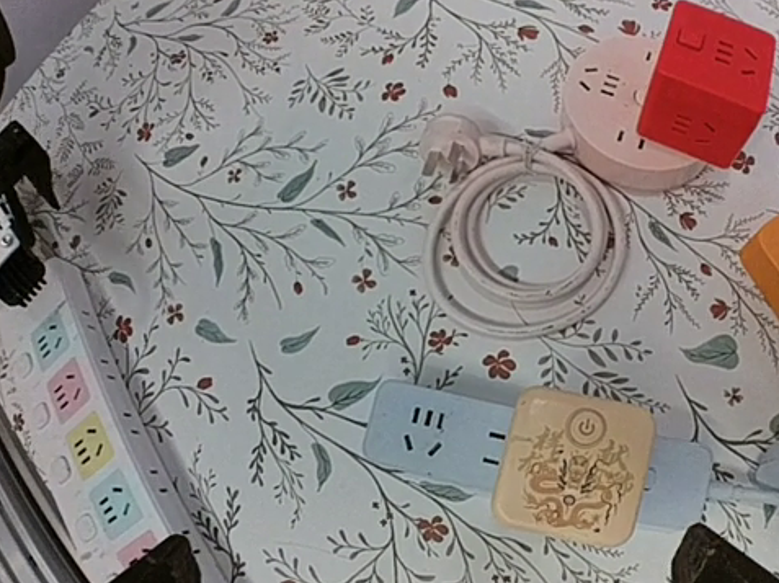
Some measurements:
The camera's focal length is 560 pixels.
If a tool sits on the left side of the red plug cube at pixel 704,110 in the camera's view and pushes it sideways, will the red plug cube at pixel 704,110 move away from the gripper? Yes.
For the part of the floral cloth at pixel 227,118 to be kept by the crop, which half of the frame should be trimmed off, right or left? Right.
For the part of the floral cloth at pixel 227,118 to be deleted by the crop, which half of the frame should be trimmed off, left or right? Left.
